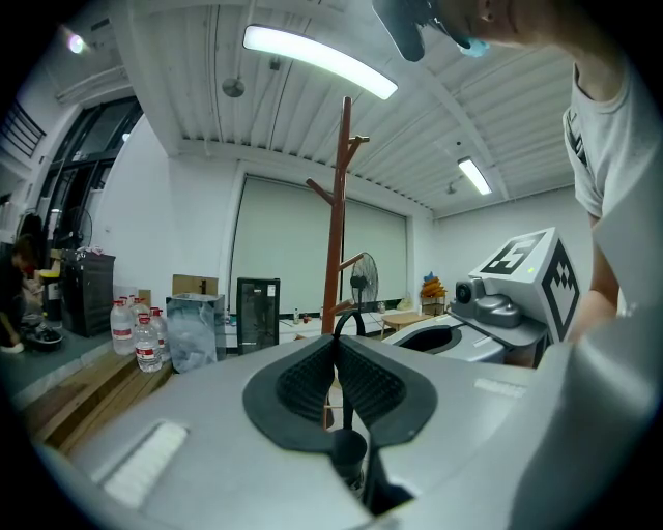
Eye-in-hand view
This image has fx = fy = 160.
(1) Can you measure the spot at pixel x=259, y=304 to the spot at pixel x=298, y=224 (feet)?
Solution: 4.8 ft.
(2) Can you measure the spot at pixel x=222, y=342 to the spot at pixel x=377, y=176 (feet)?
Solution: 11.0 ft.
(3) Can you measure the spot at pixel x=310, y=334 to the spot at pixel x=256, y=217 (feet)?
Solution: 6.1 ft.
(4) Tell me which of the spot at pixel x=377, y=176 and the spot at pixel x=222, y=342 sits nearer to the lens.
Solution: The spot at pixel x=222, y=342.
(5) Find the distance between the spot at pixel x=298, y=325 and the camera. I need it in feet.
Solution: 6.9 ft.
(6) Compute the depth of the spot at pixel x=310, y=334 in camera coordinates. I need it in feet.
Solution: 6.9 ft.
